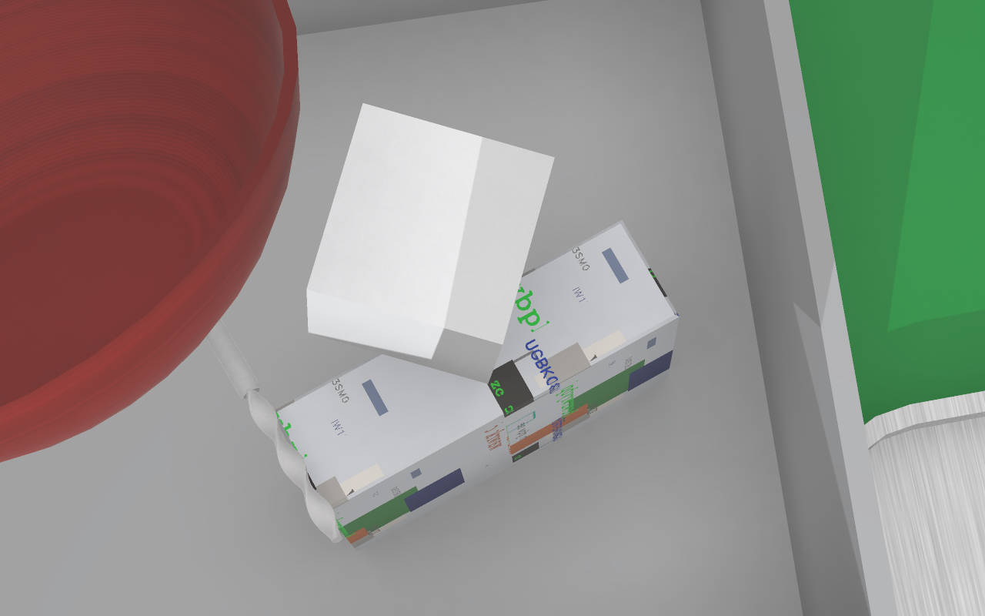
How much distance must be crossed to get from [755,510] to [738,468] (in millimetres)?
12

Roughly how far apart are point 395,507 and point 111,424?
8.8cm

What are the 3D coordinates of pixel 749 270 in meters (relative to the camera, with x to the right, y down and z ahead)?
(0.067, -0.010, 0.556)

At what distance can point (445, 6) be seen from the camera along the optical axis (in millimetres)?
581

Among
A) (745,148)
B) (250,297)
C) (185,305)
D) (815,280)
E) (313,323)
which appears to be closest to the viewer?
(185,305)

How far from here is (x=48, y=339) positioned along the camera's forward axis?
18.05 inches

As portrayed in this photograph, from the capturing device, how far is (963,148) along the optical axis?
0.575m

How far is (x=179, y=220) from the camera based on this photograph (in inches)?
18.49

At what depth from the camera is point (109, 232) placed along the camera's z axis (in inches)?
18.70

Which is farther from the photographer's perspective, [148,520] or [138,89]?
[148,520]

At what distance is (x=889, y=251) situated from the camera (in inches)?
22.41

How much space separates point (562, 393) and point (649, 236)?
82 millimetres

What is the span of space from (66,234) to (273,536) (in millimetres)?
113

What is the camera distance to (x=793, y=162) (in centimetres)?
45.1

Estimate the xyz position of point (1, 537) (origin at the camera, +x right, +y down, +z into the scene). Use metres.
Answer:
(-0.127, 0.059, 0.558)

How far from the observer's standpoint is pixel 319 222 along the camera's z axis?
57.4 cm

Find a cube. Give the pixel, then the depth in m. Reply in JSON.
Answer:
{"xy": [426, 243], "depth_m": 0.451}

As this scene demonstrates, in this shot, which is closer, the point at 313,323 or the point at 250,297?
the point at 313,323
